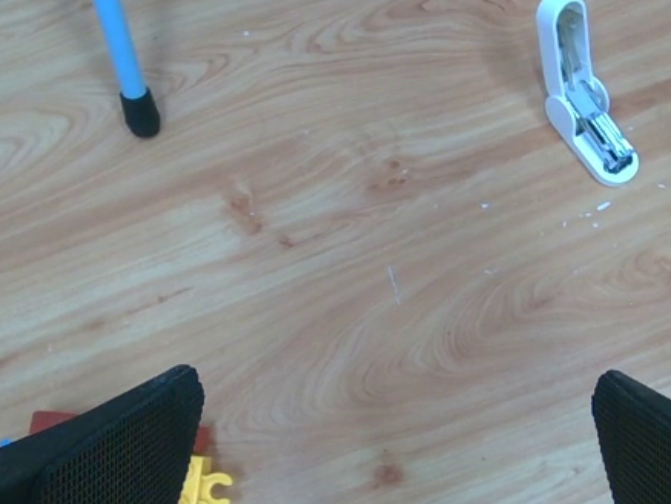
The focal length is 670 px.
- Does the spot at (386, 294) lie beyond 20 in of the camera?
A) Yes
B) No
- B) No
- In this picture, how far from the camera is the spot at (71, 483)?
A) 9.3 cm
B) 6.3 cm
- A) 9.3 cm
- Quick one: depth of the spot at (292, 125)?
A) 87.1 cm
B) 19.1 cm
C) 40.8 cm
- C) 40.8 cm
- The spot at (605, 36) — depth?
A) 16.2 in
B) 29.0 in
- A) 16.2 in
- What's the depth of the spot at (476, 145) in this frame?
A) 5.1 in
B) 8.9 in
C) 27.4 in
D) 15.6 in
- D) 15.6 in
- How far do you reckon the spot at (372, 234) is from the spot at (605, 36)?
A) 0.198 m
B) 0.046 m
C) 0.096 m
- A) 0.198 m
